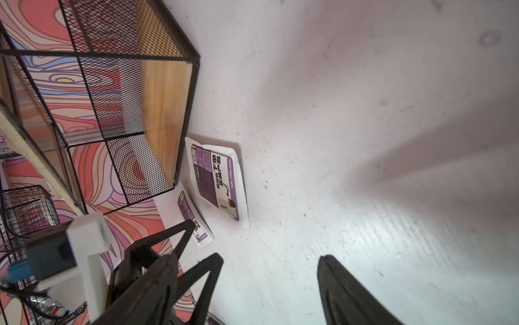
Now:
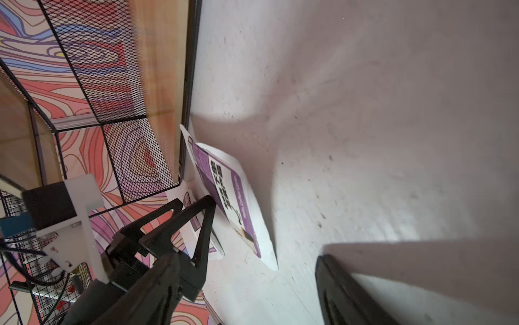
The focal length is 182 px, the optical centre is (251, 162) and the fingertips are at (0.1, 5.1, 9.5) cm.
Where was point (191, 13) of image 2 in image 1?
[193, 74]
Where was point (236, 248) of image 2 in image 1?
[222, 226]
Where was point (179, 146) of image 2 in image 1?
[176, 155]
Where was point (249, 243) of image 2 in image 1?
[232, 210]
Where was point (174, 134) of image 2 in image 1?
[174, 145]
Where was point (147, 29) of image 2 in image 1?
[158, 75]
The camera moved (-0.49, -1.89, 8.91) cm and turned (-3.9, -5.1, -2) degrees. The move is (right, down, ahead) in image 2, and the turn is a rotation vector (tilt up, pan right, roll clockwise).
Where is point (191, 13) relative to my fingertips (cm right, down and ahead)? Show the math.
Same point in image 1: (193, 74)
Lens distortion: small
With the camera's turn undone = (193, 74) rotated by (3.9, 5.1, 2) degrees = (212, 59)
Disparity in y = 59 - 13 = 46 px
Pixels from centre = 59 - 162 = -103 px
Depth = (focal length * move down - pixels from centre * move ahead) / disparity = (182 * (-1.89) - (-103) * 8.91) / 46 = (-343.98 - (-917.73)) / 46 = 573.75 / 46 = 12.5 cm
Right of the camera: about -4.1 cm
Down from the camera: about -9.6 cm
Offset = (right, down, depth) - fingertips = (-4.1, -9.6, 12.5) - (0.1, 5.1, 9.5) = (-4.2, -14.7, 3.0) cm
If I closed now, would that point be between the fingertips? no
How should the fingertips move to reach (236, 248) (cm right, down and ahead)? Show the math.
Same point in image 1: (222, 226)
Lens distortion: small
With the camera's turn undone = (222, 226) rotated by (3.9, 5.1, 2) degrees = (237, 211)
Disparity in y = 211 - 248 = -37 px
Pixels from centre = 211 - 162 = 49 px
Depth = (focal length * move down - pixels from centre * move ahead) / disparity = (182 * (-1.89) - 49 * 8.91) / (-37) = (-343.98 - 436.59) / (-37) = -780.57 / (-37) = 21.1 cm
Right of the camera: about -1.8 cm
Down from the camera: about 9.3 cm
Offset = (right, down, depth) - fingertips = (-1.8, 9.3, 21.1) - (0.1, 5.1, 9.5) = (-1.9, 4.2, 11.6) cm
If I closed now, would that point be between the fingertips? no
